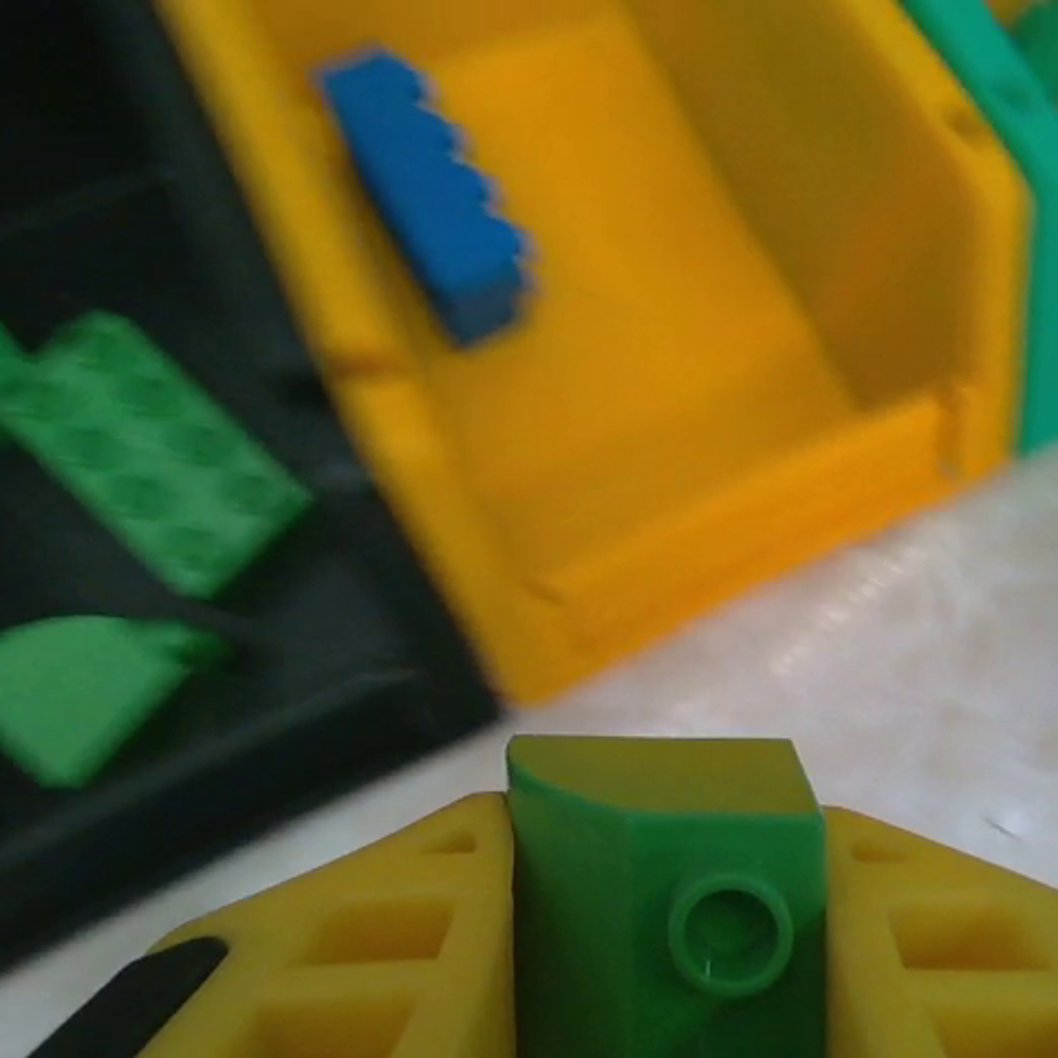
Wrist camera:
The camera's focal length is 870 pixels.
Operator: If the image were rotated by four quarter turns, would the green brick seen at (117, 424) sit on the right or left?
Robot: left
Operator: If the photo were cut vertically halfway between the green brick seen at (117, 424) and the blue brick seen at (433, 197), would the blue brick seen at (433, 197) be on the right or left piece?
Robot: right
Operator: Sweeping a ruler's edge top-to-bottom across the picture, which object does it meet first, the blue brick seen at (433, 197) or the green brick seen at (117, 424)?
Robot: the blue brick
